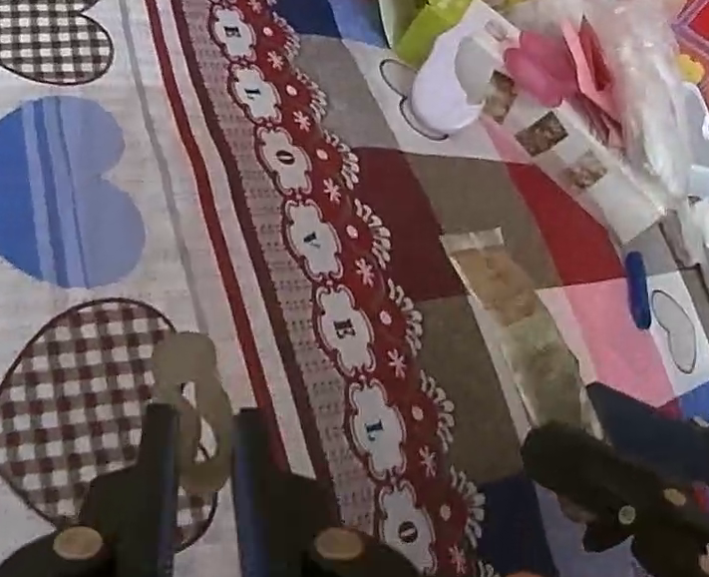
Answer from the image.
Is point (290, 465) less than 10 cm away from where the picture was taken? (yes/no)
No
